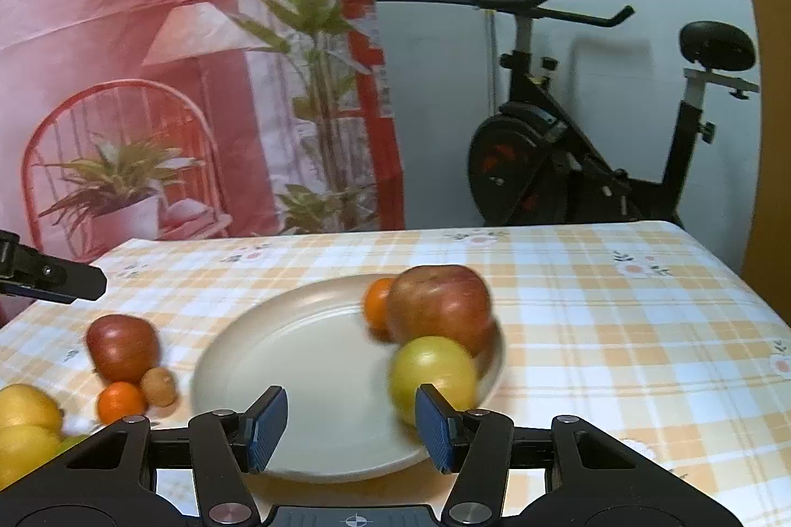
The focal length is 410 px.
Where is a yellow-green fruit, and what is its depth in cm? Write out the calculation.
Position in the image: (433, 373)
Endpoints: (389, 399), (472, 359)
Span in the image = √((472 - 389)² + (399 - 359)²) = 92 px
Actual span ≈ 4.5 cm
Depth = focal length · actual span / span in the image = 410 · 4.5 / 92 = 20.1 cm
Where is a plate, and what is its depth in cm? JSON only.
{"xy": [315, 364], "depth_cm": 27.0}
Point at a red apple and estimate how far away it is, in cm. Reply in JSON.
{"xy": [122, 347], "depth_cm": 24.9}
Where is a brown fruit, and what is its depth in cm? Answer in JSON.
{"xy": [158, 386], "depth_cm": 24.9}
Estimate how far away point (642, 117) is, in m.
0.942
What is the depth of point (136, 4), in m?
0.548
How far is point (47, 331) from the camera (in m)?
0.398
